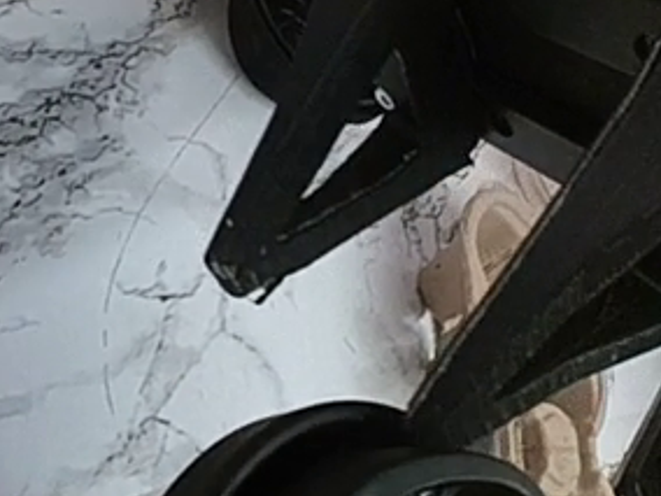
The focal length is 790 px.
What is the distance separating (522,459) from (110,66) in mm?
206

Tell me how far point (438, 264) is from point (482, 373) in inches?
7.86

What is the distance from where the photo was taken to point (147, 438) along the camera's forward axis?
0.708 feet

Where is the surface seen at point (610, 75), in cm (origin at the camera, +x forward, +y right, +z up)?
(14.4, 5.4, 3.3)

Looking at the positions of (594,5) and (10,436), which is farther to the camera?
(10,436)

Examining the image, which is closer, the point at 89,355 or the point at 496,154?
the point at 89,355

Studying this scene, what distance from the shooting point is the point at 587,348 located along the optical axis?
0.449 feet

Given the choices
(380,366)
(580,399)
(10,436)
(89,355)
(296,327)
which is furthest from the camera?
(580,399)

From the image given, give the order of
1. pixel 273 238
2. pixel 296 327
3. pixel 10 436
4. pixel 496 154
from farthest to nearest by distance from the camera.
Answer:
pixel 496 154 > pixel 296 327 > pixel 10 436 > pixel 273 238

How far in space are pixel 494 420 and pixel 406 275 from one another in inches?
7.87

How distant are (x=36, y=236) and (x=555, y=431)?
0.666 feet

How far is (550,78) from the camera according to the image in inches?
6.27

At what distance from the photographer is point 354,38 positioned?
144mm

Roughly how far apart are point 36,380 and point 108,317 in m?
0.03

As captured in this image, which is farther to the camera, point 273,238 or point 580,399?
point 580,399

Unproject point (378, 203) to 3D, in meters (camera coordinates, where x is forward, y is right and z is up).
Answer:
(0.173, 0.011, 0.010)

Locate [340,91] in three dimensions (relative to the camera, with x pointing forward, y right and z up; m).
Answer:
(0.146, 0.002, 0.029)

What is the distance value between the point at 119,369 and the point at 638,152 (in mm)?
158

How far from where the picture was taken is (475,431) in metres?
0.13

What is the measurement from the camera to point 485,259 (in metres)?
0.34

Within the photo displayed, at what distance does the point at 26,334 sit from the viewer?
0.20 m

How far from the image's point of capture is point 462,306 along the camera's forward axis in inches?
11.58

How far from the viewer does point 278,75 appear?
0.960 feet
